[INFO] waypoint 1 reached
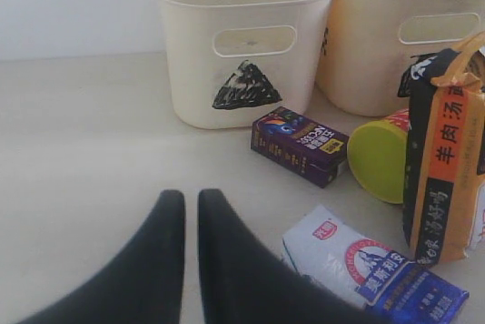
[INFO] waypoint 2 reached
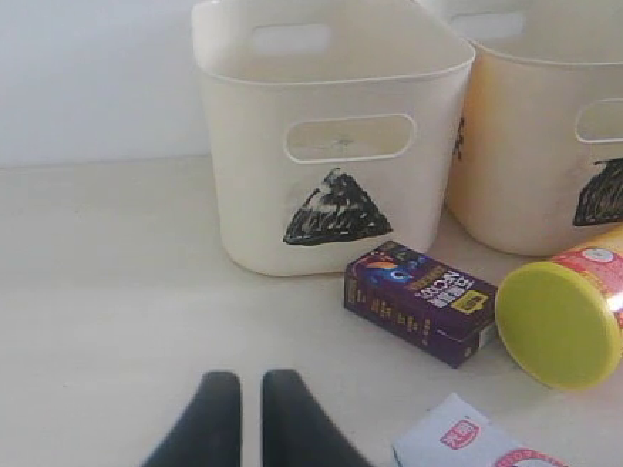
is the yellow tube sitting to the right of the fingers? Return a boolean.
True
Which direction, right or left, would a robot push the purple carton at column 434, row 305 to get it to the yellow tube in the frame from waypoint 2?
Right
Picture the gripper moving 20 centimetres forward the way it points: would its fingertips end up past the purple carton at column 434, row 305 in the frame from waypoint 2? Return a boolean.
False
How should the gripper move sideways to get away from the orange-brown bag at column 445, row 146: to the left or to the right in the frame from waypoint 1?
Left
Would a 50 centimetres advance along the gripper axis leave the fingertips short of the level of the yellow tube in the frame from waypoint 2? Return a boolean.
False
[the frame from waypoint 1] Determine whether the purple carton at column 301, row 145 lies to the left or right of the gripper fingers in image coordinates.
Right
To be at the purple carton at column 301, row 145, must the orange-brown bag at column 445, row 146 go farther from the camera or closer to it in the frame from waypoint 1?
Farther
